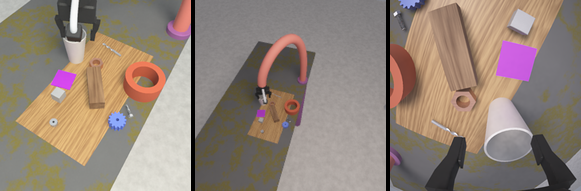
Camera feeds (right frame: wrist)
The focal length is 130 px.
What's the z-distance of the surface at [407, 104] from the camera, in metres? Answer in a sentence.

It's about 0.246 m away.

So how far away from us is the cube at [521, 22] in this picture, in metres? Tell me briefly.

Looks like 0.159 m.

how far away is the surface at [534, 40] from the camera in this shot
I need it in metres. Tell me briefly.

0.196 m, roughly.

The block at [453, 46] to the cube at [521, 22], how far, in metres? Answer in a sentence.

My estimate is 0.100 m.

Could you tell me how far apart the bolt at [399, 20] and the surface at [435, 56] really are, in metres? Tell me briefly.

Approximately 0.097 m.

Straight-line distance, the tile at [516, 60] to the nut at [462, 104], in metres? Answer in a sentence.

It comes to 0.123 m.

Check which of the block at [453, 46] and the nut at [462, 104] is farther from the camera. Answer in a sentence.

The nut is deeper.

